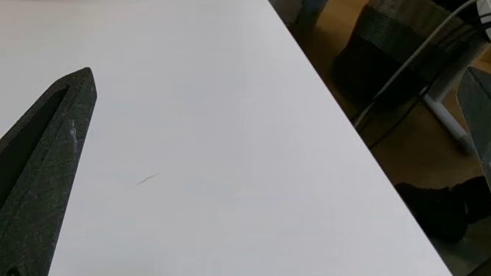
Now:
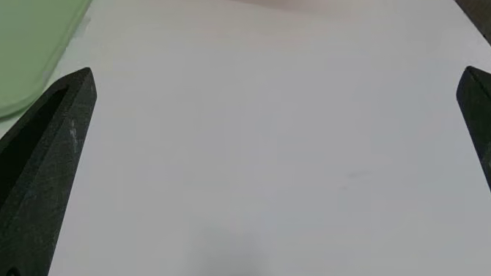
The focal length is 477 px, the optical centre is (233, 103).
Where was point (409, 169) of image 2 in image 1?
[195, 159]
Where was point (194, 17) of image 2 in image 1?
out of view
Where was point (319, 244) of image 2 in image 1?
[116, 266]
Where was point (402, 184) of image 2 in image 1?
[190, 177]
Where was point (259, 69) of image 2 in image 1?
[40, 85]
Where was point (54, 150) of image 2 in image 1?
on the gripper
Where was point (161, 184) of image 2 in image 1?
out of view
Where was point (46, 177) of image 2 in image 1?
on the gripper
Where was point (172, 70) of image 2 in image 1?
out of view
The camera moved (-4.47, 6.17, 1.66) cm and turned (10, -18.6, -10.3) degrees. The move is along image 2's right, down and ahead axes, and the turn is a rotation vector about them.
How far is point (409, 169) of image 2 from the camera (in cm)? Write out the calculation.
Match in image 1: (195, 159)
Lens distortion: small
Without the rotation = (195, 159) rotated by (-10, 18.6, 10.3) degrees = (335, 255)
Shift in y = 255 - 169 = 86 px
Pixels from centre = 255 - 103 = 152 px
Depth = (focal length × move down - pixels from centre × move ahead) / shift = (477 × 6.17 - 152 × 1.66) / 86 = (2943.09 - 252.32) / 86 = 2690.77 / 86 = 31.3 cm
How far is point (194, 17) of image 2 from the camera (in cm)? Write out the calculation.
Match in image 1: out of view, so can't triangulate
Depth ≈ 40.2 cm
